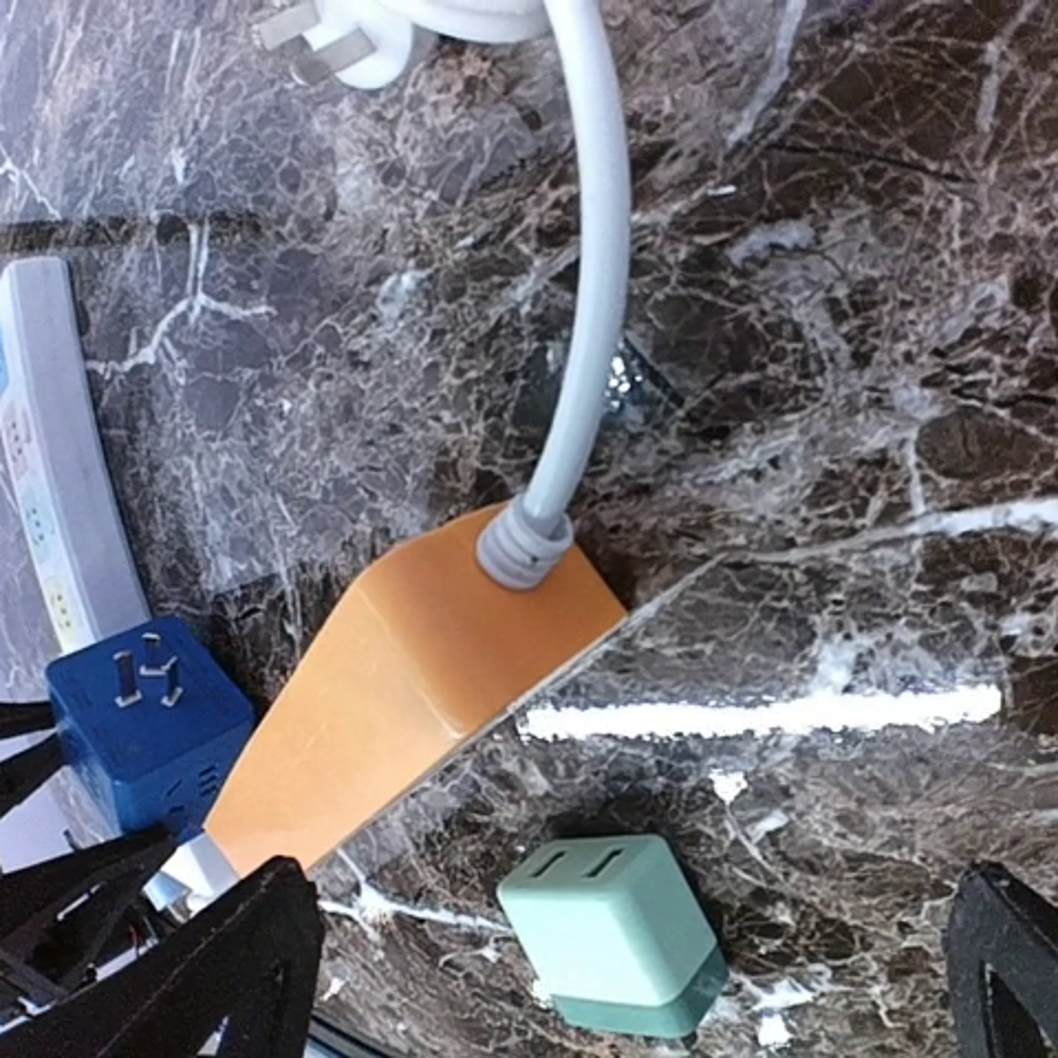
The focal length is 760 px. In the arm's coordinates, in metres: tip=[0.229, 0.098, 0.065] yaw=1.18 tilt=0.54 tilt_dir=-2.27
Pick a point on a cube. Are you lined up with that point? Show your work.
Cube: at (613, 931)
Spot straight below the gripper: (781, 727)
Gap right in the picture ≈ -0.024 m
Gap up in the picture ≈ -0.044 m
Picture right, in the arm's axes = (cos(yaw), sin(yaw)) = (cos(1.18), sin(1.18)) = (0.381, 0.925)
Picture up, in the arm's axes = (-sin(yaw), cos(yaw)) = (-0.925, 0.381)
Move = gap right × picture right + gap up × picture up = -0.024 × (0.381, 0.925) + (-0.044) × (-0.925, 0.381) = (0.032, -0.039) m
Goal = tip + move = (0.229, 0.098) + (0.032, -0.039) = (0.261, 0.059) m
Distance to move = √(0.032² + (-0.039)²) = 0.050 m
Lined up (within 0.02 m)? 0.050 ≥ 0.02, so no
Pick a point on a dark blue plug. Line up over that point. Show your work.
Dark blue plug: at (153, 717)
Spot straight below the gripper: (781, 727)
Gap right in the picture ≈ -0.196 m
Gap up in the picture ≈ -0.042 m
Picture right, in the arm's axes = (cos(yaw), sin(yaw)) = (cos(1.18), sin(1.18)) = (0.381, 0.925)
Picture up, in the arm's axes = (-sin(yaw), cos(yaw)) = (-0.925, 0.381)
Move = gap right × picture right + gap up × picture up = -0.196 × (0.381, 0.925) + (-0.042) × (-0.925, 0.381) = (-0.036, -0.197) m
Goal = tip + move = (0.229, 0.098) + (-0.036, -0.197) = (0.193, -0.099) m
Distance to move = √((-0.036)² + (-0.197)²) = 0.200 m
Lined up already (within 0.02 m)? 0.200 ≥ 0.02, so no
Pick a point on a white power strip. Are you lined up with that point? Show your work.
White power strip: at (93, 596)
Spot straight below the gripper: (781, 727)
Gap right in the picture ≈ -0.281 m
Gap up in the picture ≈ -0.022 m, ignoring height (the point only appears above the landing spot because of the viewpoint)
Picture right, in the arm's axes = (cos(yaw), sin(yaw)) = (cos(1.18), sin(1.18)) = (0.381, 0.925)
Picture up, in the arm's axes = (-sin(yaw), cos(yaw)) = (-0.925, 0.381)
Move = gap right × picture right + gap up × picture up = -0.281 × (0.381, 0.925) + (-0.022) × (-0.925, 0.381) = (-0.087, -0.268) m
Goal = tip + move = (0.229, 0.098) + (-0.087, -0.268) = (0.142, -0.170) m
Distance to move = √((-0.087)² + (-0.268)²) = 0.282 m
Lined up (within 0.02 m)? 0.282 ≥ 0.02, so no
